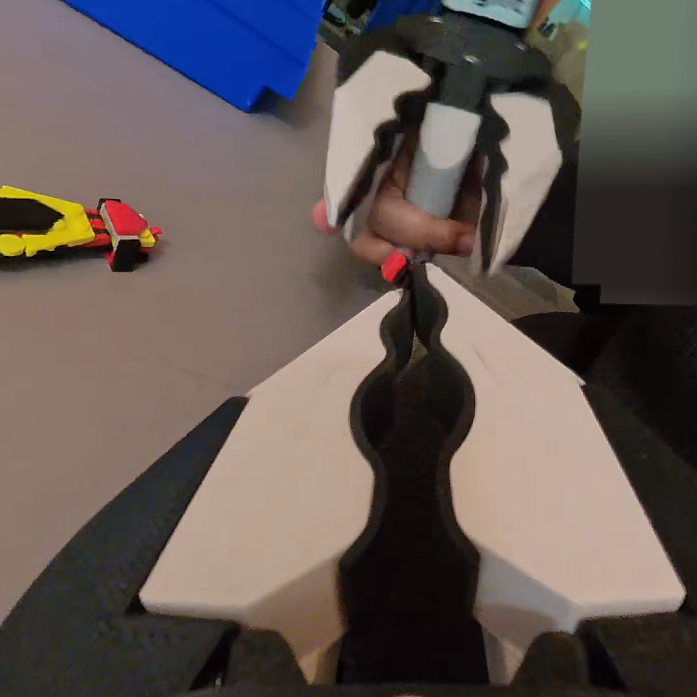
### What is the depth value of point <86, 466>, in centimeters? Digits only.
19.3

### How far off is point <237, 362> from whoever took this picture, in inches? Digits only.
9.9

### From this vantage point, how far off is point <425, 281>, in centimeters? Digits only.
12.6

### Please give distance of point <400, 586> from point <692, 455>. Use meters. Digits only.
0.113

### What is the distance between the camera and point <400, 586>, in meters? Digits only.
0.197

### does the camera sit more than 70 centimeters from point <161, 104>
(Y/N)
N

